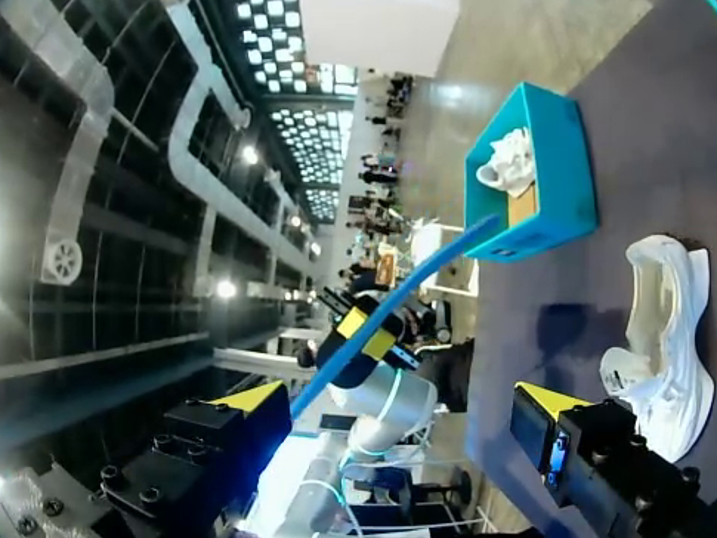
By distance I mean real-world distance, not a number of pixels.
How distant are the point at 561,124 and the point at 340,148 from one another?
26.213 feet

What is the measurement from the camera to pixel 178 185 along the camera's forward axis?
16.780 ft

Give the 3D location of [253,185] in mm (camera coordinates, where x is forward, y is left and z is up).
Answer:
(7814, 2852, 2211)

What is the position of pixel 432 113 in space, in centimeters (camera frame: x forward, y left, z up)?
(529.1, -132.5, 299.4)

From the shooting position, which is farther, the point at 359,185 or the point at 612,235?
the point at 359,185

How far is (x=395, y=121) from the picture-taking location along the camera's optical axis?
7230 mm

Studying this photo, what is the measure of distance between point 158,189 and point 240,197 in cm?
282.7

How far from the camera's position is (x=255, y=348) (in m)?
7.504

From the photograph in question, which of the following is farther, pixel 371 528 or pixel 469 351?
pixel 371 528

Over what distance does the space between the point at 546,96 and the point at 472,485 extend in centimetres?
306.4

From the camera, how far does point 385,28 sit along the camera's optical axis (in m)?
4.394

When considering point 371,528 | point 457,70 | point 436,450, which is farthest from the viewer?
point 457,70

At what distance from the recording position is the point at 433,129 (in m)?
5.067

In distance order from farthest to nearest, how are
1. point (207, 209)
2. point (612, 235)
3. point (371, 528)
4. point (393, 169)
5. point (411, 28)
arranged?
point (393, 169)
point (207, 209)
point (411, 28)
point (371, 528)
point (612, 235)

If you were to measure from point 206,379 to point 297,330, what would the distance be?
8.924ft

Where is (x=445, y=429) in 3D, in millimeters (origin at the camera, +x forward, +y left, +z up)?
(3344, -1017, -1975)

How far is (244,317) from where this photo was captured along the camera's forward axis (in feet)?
25.379

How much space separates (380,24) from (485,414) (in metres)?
5.967

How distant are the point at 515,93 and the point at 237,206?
24.992 ft

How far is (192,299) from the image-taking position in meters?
6.053

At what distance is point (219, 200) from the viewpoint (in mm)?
6548

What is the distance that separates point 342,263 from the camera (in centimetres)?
776.8

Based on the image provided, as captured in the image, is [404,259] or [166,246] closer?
[404,259]
